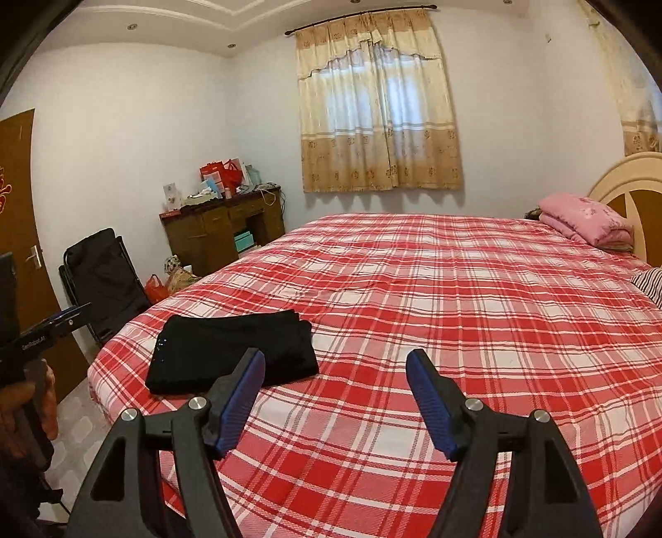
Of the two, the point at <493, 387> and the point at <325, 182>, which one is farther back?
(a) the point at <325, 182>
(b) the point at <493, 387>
(a) the point at <325, 182>
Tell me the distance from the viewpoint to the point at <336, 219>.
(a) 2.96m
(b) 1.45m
(b) 1.45m
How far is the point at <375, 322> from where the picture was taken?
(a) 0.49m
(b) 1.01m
(a) 0.49m
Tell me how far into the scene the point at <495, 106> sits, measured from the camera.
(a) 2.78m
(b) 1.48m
(b) 1.48m
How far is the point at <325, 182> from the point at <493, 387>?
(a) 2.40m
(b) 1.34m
(a) 2.40m
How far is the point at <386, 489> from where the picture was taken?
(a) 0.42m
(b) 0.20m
(b) 0.20m
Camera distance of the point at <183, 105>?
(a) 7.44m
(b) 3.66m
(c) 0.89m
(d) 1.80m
(d) 1.80m
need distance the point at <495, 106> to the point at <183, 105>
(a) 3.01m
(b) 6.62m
(a) 3.01m
